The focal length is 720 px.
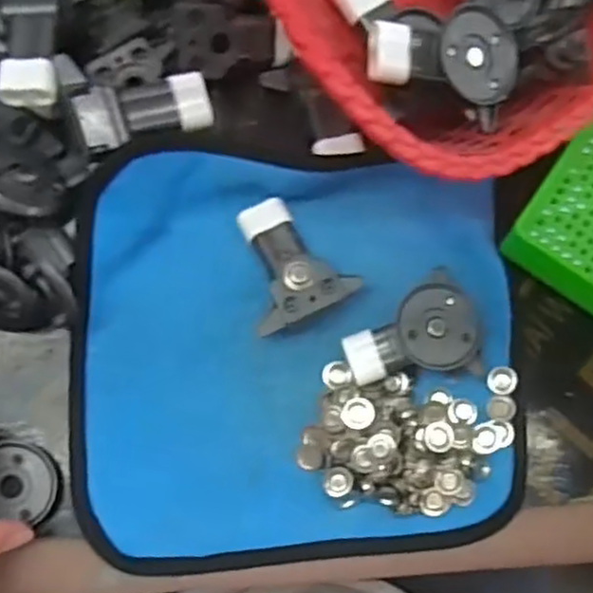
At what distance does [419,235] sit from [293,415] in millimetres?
113

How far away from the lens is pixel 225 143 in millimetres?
395

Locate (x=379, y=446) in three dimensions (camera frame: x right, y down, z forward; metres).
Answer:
(0.041, 0.074, 0.337)

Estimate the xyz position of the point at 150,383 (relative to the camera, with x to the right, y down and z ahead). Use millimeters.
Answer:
(-71, 46, 359)

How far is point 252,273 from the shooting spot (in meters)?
0.370

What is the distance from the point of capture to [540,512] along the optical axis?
1.147 ft

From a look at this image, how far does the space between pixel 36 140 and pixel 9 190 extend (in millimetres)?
37

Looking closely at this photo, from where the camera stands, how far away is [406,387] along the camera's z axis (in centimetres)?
35.7

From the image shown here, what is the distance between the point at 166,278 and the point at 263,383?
7.1 cm

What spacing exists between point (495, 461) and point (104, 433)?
19.5cm

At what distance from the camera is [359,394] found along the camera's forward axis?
0.353 meters

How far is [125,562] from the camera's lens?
0.325m

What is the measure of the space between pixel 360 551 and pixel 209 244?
17.0 centimetres

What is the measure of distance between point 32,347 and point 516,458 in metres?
0.305

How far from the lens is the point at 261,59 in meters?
0.398

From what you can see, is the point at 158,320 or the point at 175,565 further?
the point at 158,320

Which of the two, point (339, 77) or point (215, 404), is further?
point (215, 404)

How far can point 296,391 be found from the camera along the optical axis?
36.0cm

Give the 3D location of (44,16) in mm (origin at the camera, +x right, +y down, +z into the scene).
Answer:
(-113, -123, 363)

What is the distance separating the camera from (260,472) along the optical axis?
1.144 feet
